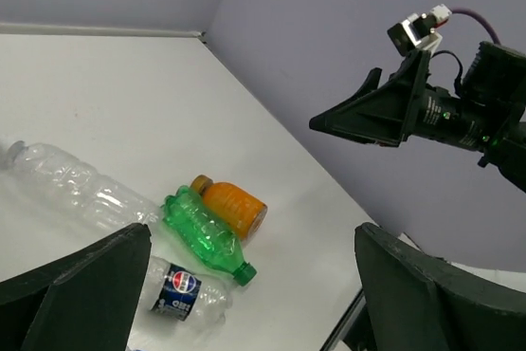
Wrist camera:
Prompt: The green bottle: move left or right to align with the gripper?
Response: right

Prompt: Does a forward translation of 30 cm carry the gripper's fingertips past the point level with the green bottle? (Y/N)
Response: Y

